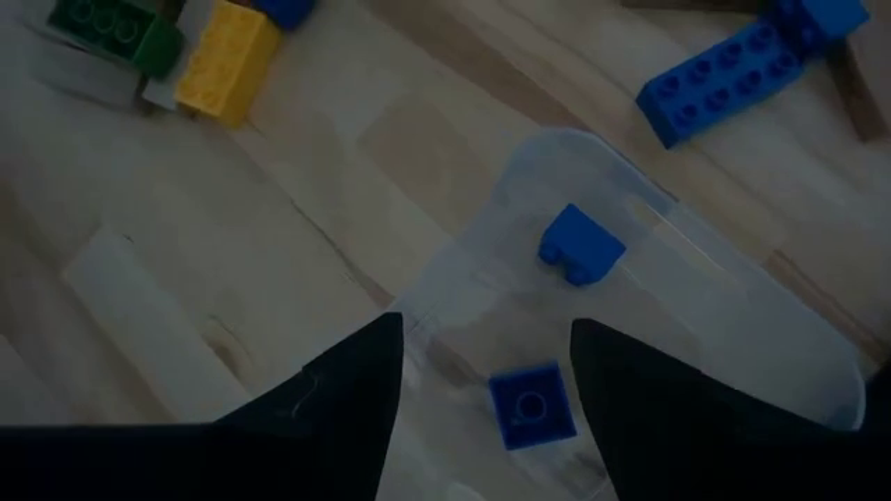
required lateral move for the yellow brick seen at (217, 85): left
alignment offset from the gripper axis to the small blue block seen at (533, 415) (inches): right by 1.1 / down by 3.3
approach-axis distance from the jaw tips to the yellow brick seen at (217, 85) (inches): 6.8
